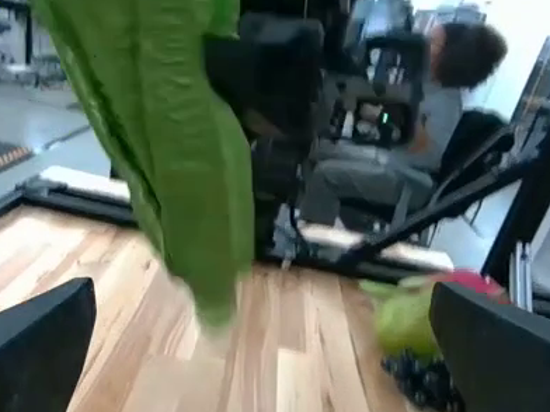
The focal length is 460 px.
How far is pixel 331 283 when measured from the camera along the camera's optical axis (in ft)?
2.218

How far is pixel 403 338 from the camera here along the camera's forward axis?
0.508 meters

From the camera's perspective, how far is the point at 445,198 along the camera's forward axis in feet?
2.205

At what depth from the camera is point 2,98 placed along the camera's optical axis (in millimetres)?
4455

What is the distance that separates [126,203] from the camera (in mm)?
734

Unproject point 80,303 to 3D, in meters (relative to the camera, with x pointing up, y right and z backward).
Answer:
(-0.021, -0.042, -0.093)

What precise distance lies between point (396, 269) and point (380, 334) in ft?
0.690

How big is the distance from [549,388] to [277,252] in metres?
0.602

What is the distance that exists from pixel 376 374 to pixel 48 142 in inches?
145.11

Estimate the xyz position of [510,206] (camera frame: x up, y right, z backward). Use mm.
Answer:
(-2, 331, -675)

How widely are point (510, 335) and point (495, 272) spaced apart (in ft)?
2.187

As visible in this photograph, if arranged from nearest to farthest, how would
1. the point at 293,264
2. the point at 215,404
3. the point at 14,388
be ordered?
the point at 14,388
the point at 215,404
the point at 293,264

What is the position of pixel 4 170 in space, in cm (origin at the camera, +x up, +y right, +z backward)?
(23.6, -176.3, -280.8)

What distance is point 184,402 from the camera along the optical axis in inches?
15.58

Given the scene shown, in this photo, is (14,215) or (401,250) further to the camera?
(401,250)

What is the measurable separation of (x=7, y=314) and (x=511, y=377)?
0.092 meters

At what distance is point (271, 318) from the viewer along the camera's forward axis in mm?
552

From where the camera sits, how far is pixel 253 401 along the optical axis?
1.374ft

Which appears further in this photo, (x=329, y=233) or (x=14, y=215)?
(x=329, y=233)

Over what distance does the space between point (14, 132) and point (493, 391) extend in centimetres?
416.8

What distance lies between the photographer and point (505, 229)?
67.9cm

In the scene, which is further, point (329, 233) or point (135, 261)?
point (329, 233)

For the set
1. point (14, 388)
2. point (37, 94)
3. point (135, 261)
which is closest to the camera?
point (14, 388)
